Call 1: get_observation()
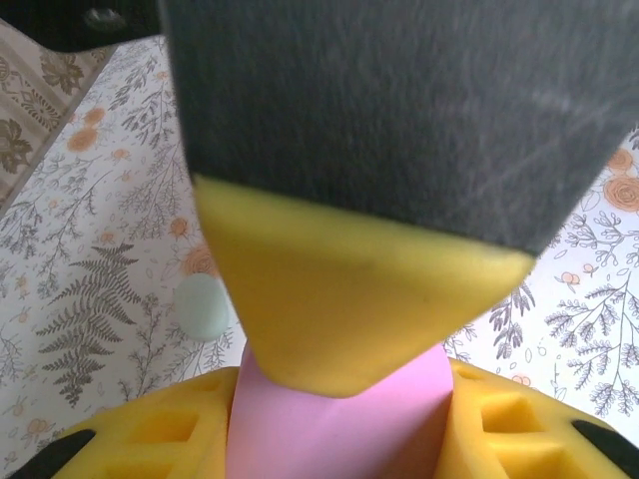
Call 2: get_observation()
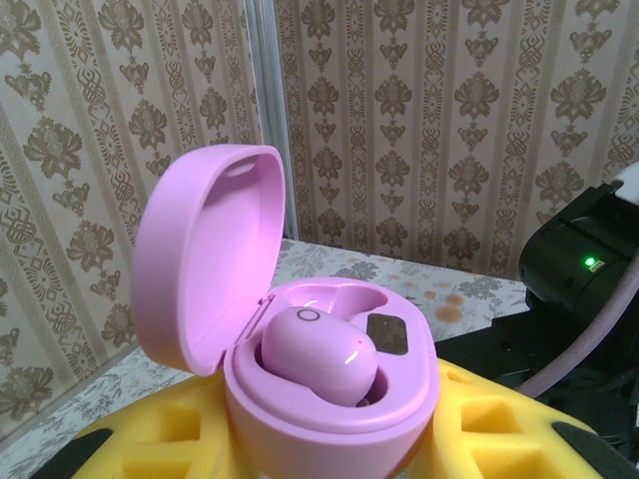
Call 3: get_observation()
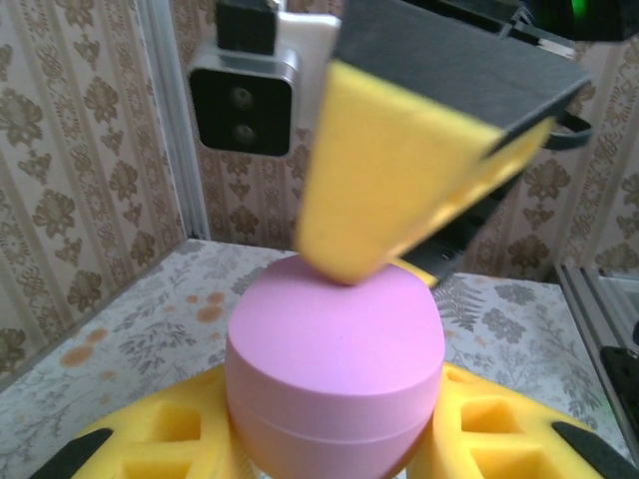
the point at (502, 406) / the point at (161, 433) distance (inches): 2.3
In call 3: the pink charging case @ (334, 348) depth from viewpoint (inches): 2.3
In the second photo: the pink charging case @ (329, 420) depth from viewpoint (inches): 2.4
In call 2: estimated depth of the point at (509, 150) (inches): 25.0
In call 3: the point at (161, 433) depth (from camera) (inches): 2.6
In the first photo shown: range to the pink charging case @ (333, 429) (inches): 2.7
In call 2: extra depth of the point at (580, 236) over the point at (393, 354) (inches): 5.2
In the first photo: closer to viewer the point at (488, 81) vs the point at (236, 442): point at (488, 81)
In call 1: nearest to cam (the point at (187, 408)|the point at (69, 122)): point at (187, 408)
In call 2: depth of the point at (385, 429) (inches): 2.5
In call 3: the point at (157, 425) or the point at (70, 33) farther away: point at (70, 33)
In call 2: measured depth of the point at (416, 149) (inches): 27.9
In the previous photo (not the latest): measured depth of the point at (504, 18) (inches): 22.3
